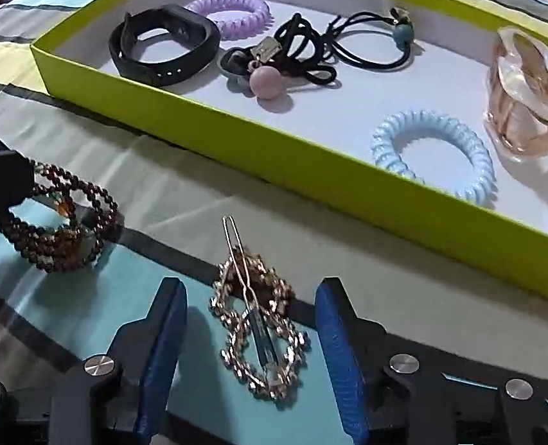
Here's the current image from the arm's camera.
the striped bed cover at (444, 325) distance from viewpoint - 12.3 centimetres
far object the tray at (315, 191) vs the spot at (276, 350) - the tray at (315, 191)
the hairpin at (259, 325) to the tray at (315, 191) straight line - 5.2 centimetres
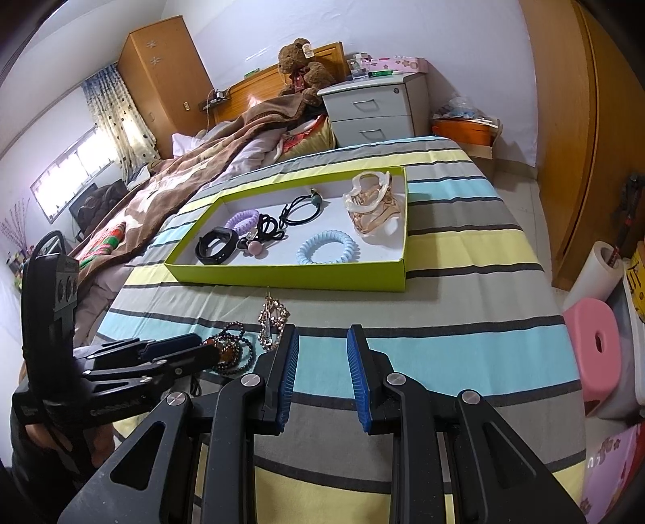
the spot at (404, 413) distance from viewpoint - 6.1 centimetres
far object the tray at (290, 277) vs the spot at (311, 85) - the spot at (311, 85)
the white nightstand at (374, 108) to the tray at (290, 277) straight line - 96.7 centimetres
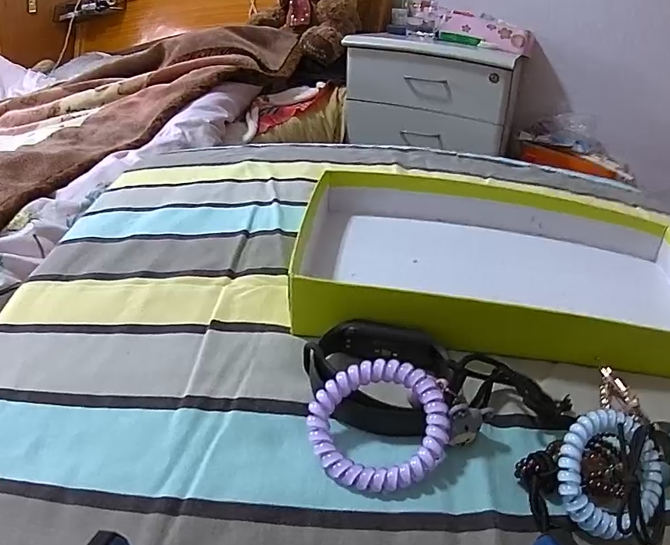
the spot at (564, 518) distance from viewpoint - 15.1 centimetres
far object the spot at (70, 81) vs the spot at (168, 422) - the spot at (70, 81)
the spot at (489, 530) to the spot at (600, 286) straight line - 21.1 centimetres
